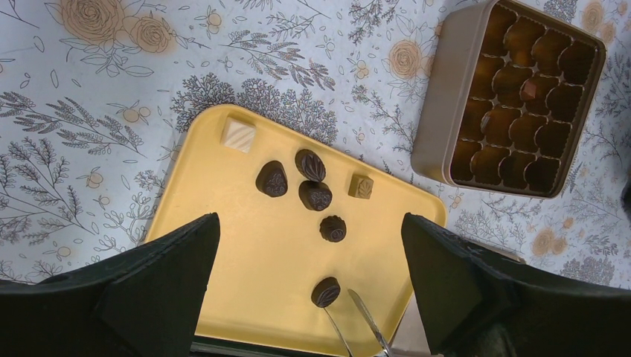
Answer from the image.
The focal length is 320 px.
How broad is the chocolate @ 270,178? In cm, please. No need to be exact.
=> 3 cm or so.
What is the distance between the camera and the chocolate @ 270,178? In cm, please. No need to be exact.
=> 30 cm or so.
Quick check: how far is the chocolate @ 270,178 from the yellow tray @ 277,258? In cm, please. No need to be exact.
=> ~9 cm
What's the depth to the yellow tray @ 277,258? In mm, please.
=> Approximately 335 mm.
